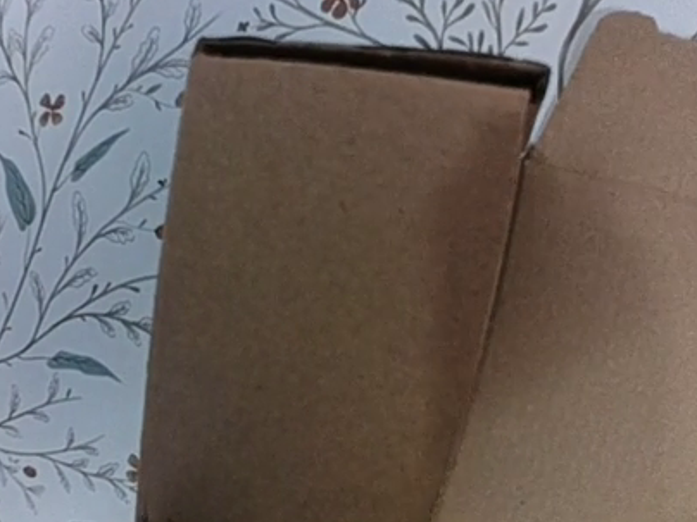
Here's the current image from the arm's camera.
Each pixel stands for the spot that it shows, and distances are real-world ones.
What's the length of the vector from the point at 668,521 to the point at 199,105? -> Estimated: 7.0 in.
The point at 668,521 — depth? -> Its depth is about 6.1 in.
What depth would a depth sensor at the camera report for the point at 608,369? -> The point at 608,369 sits about 6.2 in away.
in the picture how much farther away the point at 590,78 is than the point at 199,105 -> Around 2.7 in deeper.
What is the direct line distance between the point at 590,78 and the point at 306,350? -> Just about 4.8 in.
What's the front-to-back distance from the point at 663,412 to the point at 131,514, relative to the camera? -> It's 2.0 in farther away.
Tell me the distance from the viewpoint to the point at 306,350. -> 3.1 in from the camera.
